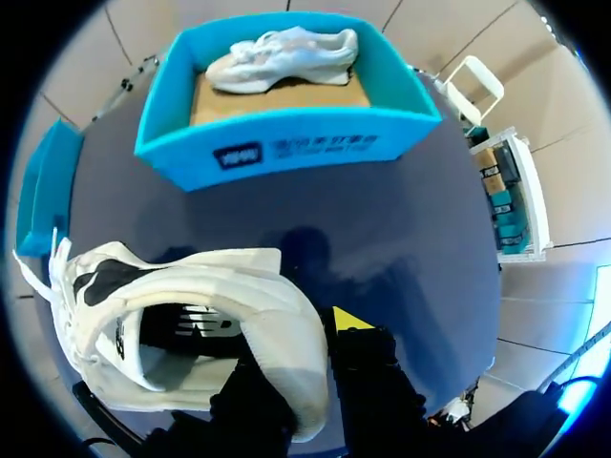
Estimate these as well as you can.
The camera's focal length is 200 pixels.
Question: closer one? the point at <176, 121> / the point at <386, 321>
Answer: The point at <176, 121>

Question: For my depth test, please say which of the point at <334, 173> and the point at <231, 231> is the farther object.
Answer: The point at <334, 173>

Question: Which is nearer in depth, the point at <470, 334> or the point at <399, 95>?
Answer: The point at <399, 95>

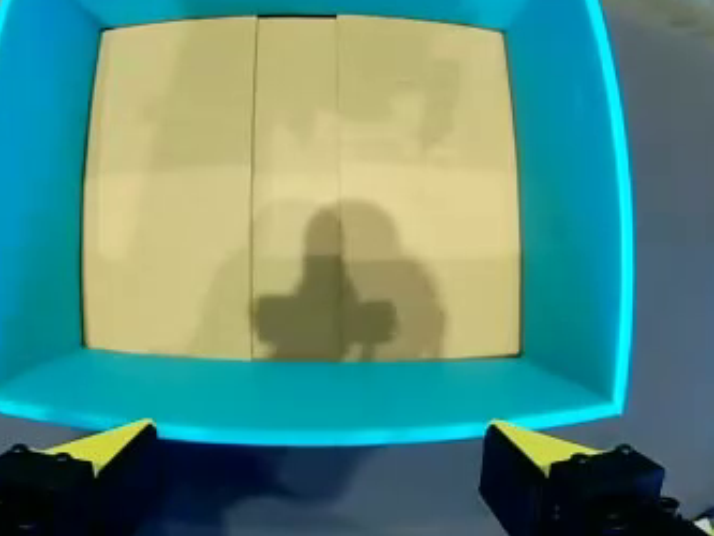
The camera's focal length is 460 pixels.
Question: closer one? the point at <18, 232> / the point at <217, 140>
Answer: The point at <18, 232>

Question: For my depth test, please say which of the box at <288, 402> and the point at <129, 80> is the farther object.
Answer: The point at <129, 80>

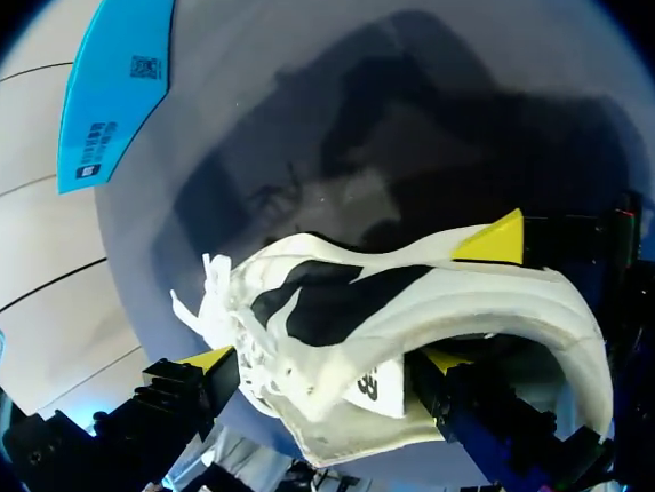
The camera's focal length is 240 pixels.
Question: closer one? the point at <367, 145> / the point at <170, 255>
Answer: The point at <367, 145>

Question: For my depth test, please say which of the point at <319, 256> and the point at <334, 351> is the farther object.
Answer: The point at <319, 256>

